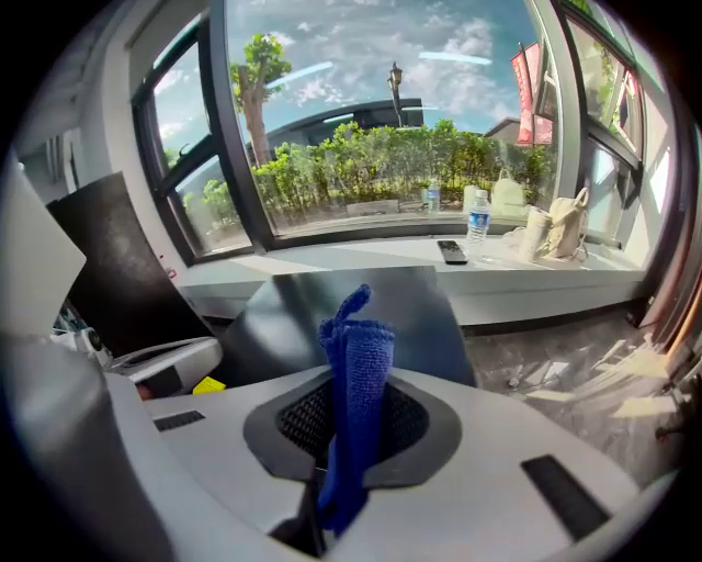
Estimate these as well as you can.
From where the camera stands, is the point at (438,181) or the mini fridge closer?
not visible
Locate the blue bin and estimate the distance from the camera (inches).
not visible
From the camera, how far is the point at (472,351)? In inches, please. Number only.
24.9
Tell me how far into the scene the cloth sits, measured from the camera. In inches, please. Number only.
3.0
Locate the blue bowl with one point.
not in frame
